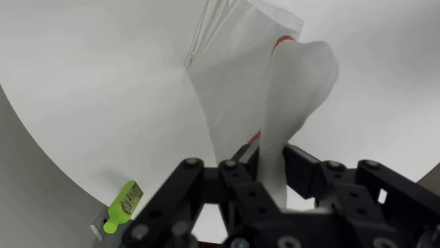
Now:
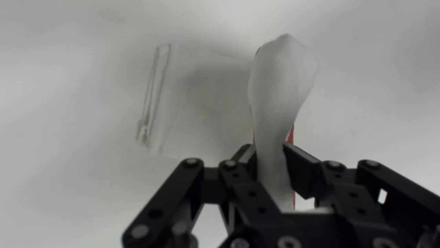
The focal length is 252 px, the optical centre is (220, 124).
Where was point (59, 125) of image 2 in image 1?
[132, 47]
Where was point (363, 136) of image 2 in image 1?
[368, 86]
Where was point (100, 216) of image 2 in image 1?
[149, 123]
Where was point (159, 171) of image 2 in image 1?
[198, 93]
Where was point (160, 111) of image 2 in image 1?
[205, 44]
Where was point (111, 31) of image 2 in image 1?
out of view
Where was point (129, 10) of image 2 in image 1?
out of view
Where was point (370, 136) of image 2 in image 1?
[374, 88]
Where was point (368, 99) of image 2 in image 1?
[377, 53]
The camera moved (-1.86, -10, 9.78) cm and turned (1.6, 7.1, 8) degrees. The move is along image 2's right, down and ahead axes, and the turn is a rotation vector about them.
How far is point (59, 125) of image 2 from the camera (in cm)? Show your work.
Match in image 1: (132, 47)
Lens distortion: small
Without the rotation = (132, 47) rotated by (-1.6, -7.1, -8) degrees = (86, 66)
Shift in y = 66 - 125 = -59 px
Pixels from centre = 66 - 124 = -58 px
Depth = (focal length × move down - pixels from centre × move ahead) / shift = (252 × (-10) - (-58) × 9.78) / (-59) = (-2520 - (-567.24)) / (-59) = -1952.76 / (-59) = 33.1 cm
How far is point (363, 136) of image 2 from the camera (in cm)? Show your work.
Match in image 1: (368, 86)
Lens distortion: small
Without the rotation = (368, 86) rotated by (-1.6, -7.1, -8) degrees = (323, 78)
Shift in y = 78 - 136 = -58 px
Pixels from centre = 78 - 124 = -46 px
Depth = (focal length × move down - pixels from centre × move ahead) / shift = (252 × (-10) - (-46) × 9.78) / (-58) = (-2520 - (-449.88)) / (-58) = -2070.12 / (-58) = 35.7 cm
